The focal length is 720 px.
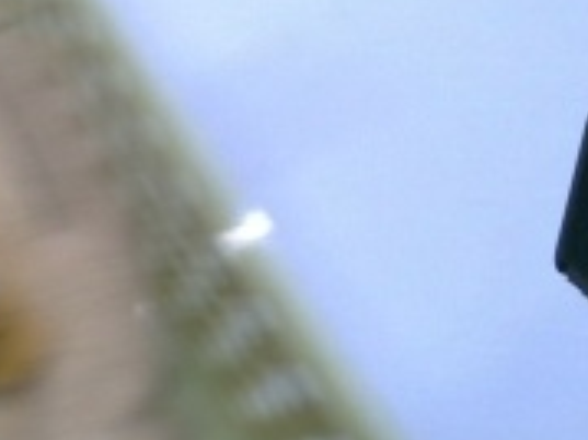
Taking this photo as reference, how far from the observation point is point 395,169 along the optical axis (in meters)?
0.240

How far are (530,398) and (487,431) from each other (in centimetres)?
1.7

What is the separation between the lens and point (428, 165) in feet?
0.796

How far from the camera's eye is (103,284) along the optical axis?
0.205 m

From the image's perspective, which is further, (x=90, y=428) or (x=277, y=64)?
(x=277, y=64)

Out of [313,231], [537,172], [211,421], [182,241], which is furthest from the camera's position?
[537,172]

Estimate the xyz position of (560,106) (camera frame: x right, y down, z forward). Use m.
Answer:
(0.091, -0.040, 0.262)

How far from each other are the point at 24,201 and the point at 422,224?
0.407 feet

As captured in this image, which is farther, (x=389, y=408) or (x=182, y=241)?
(x=389, y=408)

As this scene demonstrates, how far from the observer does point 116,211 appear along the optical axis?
0.694 feet

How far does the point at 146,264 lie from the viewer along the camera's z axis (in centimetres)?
20.8

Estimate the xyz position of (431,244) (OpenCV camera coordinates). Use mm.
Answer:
(42, 7, 234)

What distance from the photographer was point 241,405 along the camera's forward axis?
19.4 centimetres

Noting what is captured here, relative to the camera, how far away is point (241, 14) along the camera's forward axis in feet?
0.813

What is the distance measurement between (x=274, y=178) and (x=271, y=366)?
0.267 ft

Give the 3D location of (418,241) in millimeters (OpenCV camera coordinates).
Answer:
(38, 6, 233)

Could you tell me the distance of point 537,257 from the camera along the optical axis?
0.240m

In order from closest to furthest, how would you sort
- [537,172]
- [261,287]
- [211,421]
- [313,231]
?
[261,287], [211,421], [313,231], [537,172]

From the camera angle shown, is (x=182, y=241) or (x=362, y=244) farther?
(x=362, y=244)

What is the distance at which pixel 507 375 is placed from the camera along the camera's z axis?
0.738 ft

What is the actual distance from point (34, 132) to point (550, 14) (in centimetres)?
19.2

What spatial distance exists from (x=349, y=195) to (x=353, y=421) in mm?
107

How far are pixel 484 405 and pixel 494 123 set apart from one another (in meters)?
0.093
